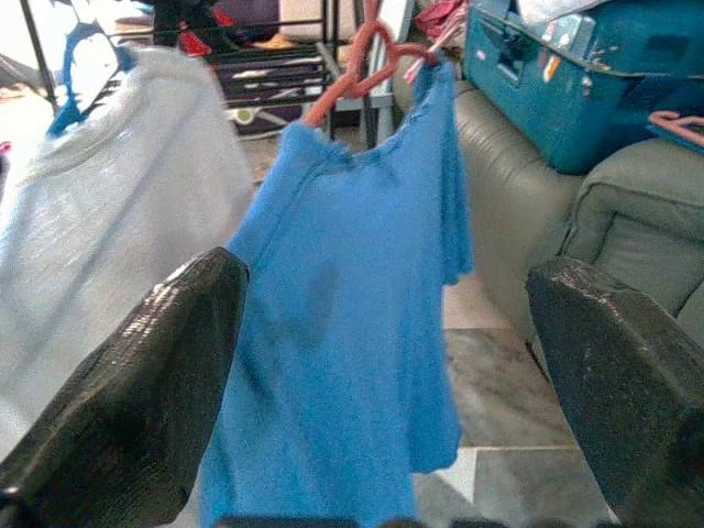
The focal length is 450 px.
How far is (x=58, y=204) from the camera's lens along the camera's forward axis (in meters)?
0.259

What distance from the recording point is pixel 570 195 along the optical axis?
75.9 cm

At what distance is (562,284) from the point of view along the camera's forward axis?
0.280ft

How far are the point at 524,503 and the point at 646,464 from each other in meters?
0.872

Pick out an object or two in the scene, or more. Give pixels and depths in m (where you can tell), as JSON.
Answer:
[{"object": "orange hanger", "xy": [358, 72]}, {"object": "blue case", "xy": [572, 77], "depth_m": 0.736}, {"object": "blue shirt", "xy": [352, 286]}]

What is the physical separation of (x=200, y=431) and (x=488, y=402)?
37.77 inches

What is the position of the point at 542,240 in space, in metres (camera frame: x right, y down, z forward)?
(0.346, -0.039, 0.810)

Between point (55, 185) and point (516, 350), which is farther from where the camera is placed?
point (516, 350)

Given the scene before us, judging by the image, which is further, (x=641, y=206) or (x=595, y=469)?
(x=641, y=206)

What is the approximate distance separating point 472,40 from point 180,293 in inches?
48.70

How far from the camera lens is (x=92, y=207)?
0.886 feet

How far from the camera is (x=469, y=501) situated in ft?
2.615

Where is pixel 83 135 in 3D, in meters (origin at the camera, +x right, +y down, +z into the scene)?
(-0.164, -0.077, 0.271)

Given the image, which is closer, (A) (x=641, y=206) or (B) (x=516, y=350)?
(A) (x=641, y=206)

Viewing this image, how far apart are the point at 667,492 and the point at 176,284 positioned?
0.081 m

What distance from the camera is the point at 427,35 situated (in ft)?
4.744

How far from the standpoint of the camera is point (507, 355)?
102.9 centimetres

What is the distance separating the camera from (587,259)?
75.0 cm
